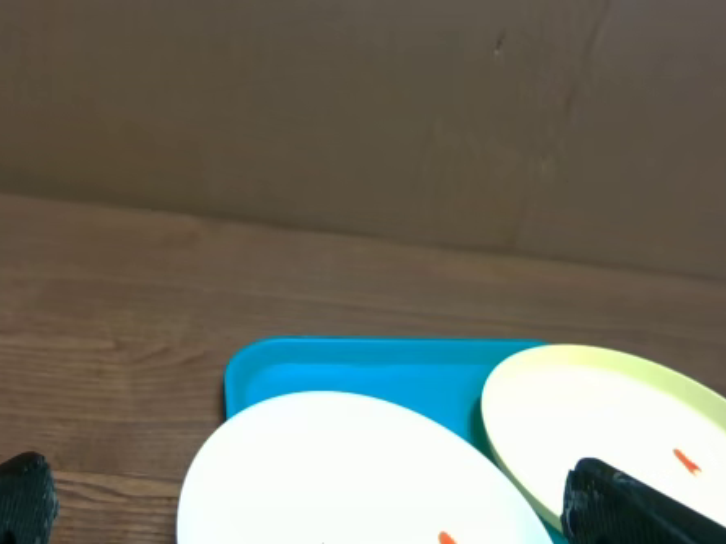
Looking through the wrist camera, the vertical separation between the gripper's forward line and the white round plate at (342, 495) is 5.8 in down.
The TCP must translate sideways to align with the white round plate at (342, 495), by 0.7 in to the right.
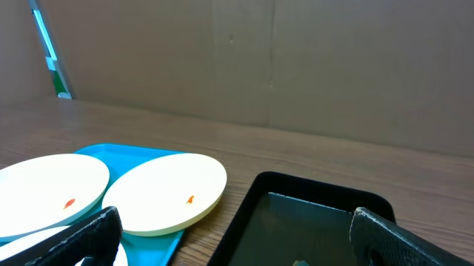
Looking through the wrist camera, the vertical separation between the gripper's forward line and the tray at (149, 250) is 7.2 in down.
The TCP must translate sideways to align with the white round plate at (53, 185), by 12.0 in to the left.
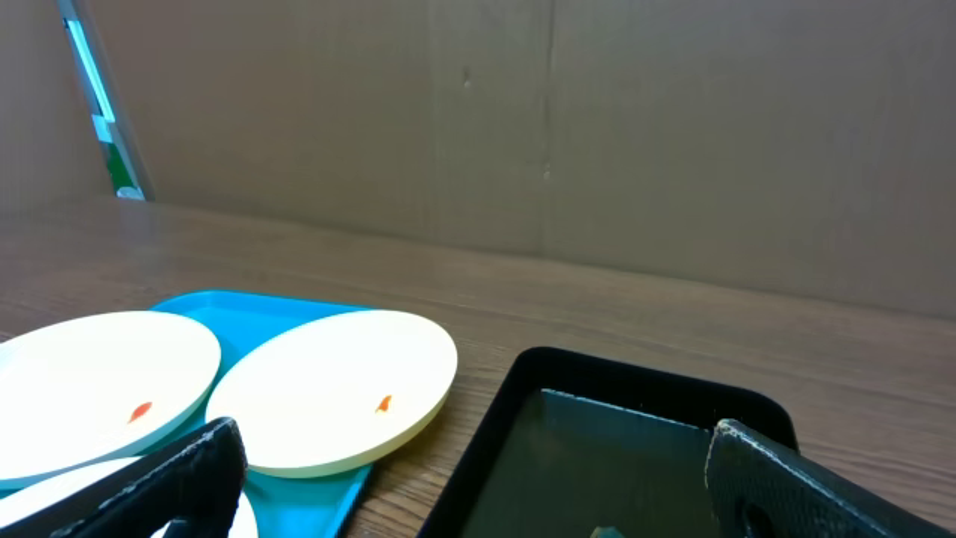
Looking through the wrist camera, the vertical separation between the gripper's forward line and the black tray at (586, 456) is 7.1 in down.
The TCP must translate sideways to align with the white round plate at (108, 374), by 12.0 in to the left.
